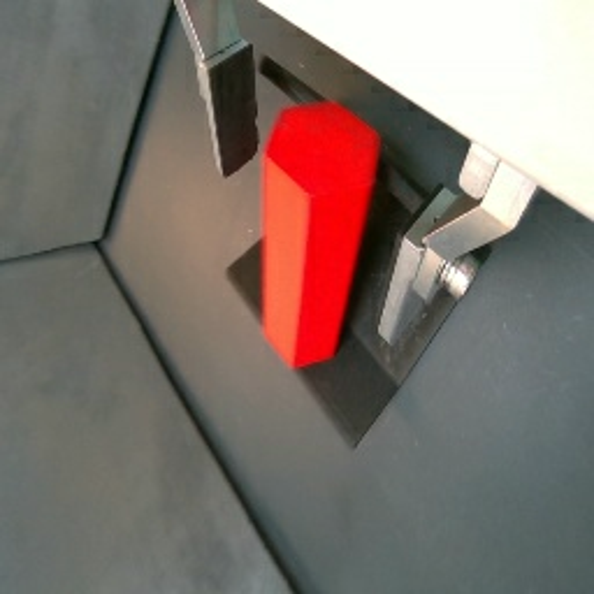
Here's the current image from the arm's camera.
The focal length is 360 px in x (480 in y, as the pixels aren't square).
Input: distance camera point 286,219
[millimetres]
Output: roughly 154 mm
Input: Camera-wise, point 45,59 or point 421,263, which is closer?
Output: point 421,263
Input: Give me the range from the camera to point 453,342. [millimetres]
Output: roughly 206 mm
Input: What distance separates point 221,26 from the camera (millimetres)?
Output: roughly 132 mm
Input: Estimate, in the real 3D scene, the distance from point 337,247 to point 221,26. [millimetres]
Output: roughly 79 mm
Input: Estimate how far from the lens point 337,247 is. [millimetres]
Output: roughly 158 mm
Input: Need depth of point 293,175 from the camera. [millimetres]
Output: roughly 140 mm
